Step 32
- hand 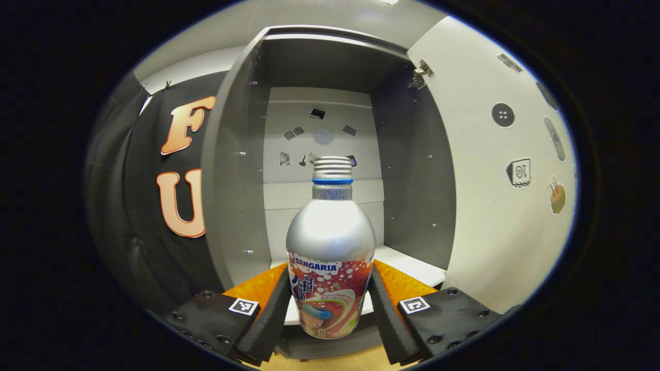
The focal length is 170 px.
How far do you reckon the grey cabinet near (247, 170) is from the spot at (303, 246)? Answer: 23.0 cm
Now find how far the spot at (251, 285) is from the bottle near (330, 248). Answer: 6.9 cm
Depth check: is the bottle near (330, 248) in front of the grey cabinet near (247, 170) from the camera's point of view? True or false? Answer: true
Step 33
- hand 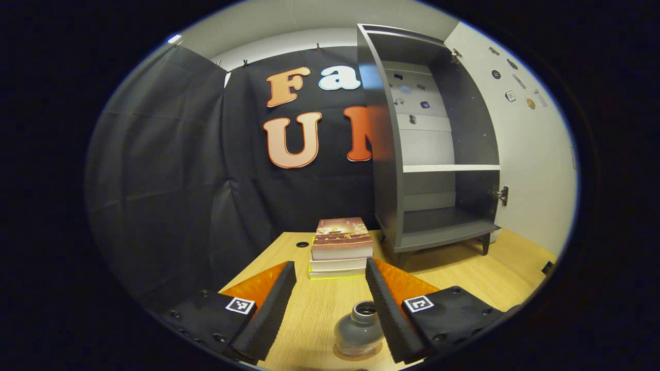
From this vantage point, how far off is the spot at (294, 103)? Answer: 76.4 cm
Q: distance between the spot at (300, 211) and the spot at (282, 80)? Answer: 88.5 cm
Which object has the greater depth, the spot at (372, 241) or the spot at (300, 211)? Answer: the spot at (300, 211)
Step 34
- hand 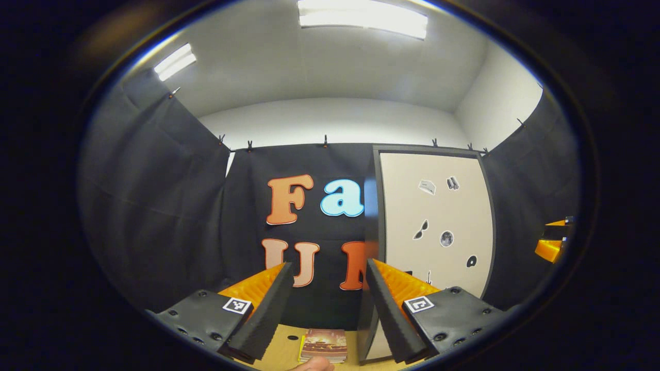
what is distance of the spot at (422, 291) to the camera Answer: 7.4 cm
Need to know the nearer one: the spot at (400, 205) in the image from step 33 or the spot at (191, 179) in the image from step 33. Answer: the spot at (400, 205) in the image from step 33
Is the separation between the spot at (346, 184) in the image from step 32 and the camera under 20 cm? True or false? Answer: true
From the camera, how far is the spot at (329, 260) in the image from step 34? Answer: 64.6 cm
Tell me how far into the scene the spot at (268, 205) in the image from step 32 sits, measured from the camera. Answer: 41.8 cm
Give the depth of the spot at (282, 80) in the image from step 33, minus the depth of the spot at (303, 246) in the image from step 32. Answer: 67.3 cm
